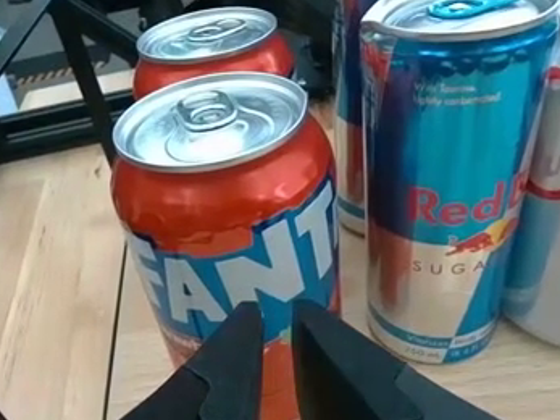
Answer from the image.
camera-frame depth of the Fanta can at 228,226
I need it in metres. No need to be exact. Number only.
0.13

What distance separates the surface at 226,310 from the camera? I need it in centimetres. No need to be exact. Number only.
14

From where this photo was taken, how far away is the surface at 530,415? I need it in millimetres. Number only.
198

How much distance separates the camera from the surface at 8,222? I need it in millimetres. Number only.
402

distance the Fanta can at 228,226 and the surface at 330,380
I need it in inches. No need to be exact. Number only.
2

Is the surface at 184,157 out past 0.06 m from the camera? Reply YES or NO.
YES

